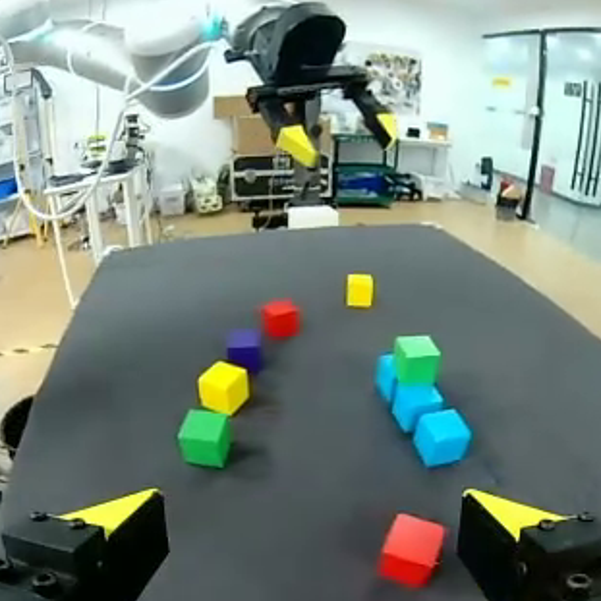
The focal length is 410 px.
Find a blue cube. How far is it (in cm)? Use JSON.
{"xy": [441, 439], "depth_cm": 28.0}
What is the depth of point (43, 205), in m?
3.190
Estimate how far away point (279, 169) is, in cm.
336.5
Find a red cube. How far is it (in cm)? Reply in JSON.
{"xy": [416, 540], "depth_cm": 21.0}
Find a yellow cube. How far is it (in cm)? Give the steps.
Location: (227, 381)
Endpoints: (200, 388), (248, 388)
Size in the image = 248 - 200 = 48 px
Real size ≈ 4.1 cm
Depth = focal length * real size / size in the image = 410 * 4.1 / 48 = 35.0 cm
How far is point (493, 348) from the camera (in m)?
0.439
